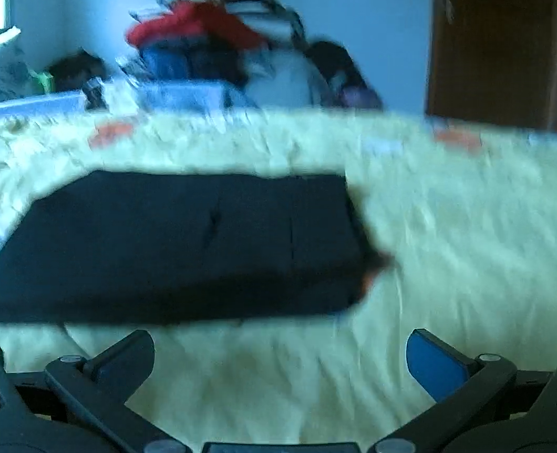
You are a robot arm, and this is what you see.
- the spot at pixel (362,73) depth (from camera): 2272 mm
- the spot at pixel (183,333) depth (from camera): 217 mm
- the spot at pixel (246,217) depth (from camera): 286 mm
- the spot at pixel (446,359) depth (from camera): 99 mm
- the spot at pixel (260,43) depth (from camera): 1938 mm
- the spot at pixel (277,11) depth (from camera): 1959 mm
